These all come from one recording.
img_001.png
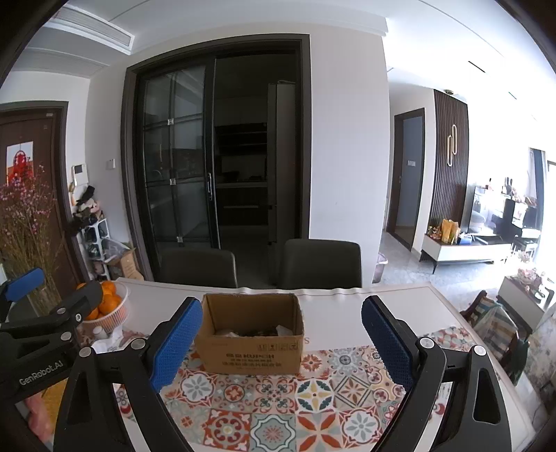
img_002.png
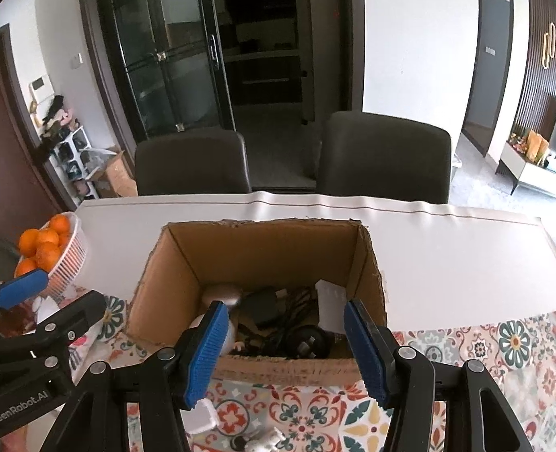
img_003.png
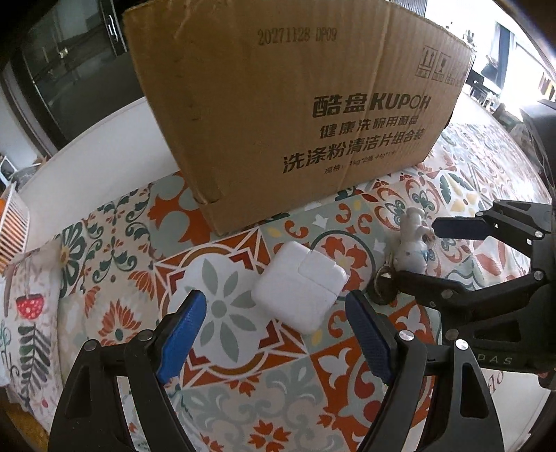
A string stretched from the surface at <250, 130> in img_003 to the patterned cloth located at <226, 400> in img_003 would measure 0.5 feet.
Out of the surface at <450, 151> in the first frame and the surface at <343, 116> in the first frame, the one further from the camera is the surface at <450, 151> in the first frame.
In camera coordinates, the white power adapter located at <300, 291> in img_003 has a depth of 0.4 feet.
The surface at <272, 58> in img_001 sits 5.2 feet from the camera.
